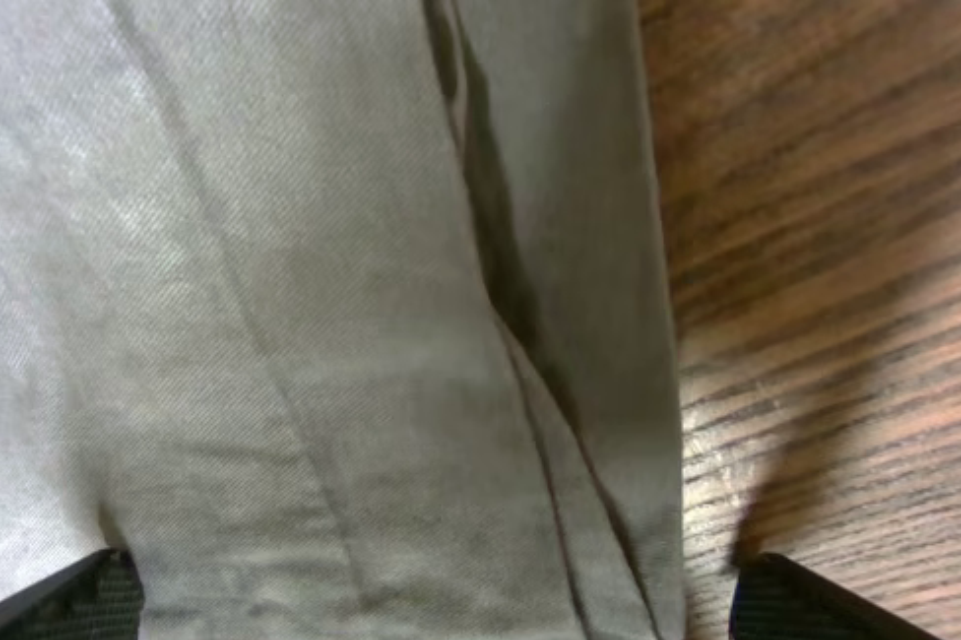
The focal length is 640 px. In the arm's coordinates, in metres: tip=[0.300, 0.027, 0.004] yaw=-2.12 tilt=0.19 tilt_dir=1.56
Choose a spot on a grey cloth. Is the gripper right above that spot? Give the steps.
Grey cloth: at (241, 312)
Where the gripper would land: (434, 586)
Gap right in the image ≈ -0.026 m
Gap up in the image ≈ 0.041 m
Image right, in the arm's axes = (cos(yaw), sin(yaw)) = (cos(-2.12), sin(-2.12)) = (-0.522, -0.853)
Image up, in the arm's axes = (-sin(yaw), cos(yaw)) = (0.853, -0.522)
Move = gap right × image right + gap up × image up = -0.026 × (-0.522, -0.853) + 0.041 × (0.853, -0.522) = (0.049, 0.001) m
Target = tip + move = (0.300, 0.027) + (0.049, 0.001) = (0.349, 0.028) m
Length of the move = √(0.049² + 0.001²) = 0.049 m
Lined up (within 0.02 m)? 0.049 ≥ 0.02, so no
